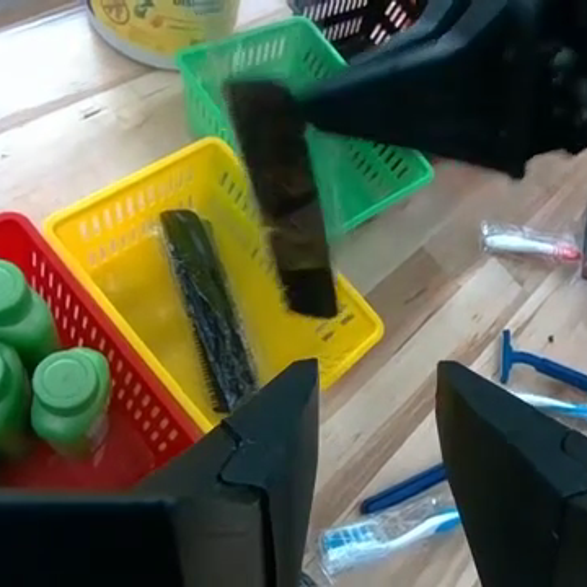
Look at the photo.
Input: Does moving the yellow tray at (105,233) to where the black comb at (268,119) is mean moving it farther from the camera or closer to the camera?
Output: closer
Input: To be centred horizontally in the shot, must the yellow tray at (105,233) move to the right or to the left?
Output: right
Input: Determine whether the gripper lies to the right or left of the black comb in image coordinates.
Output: right
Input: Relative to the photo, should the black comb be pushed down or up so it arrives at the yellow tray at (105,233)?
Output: down
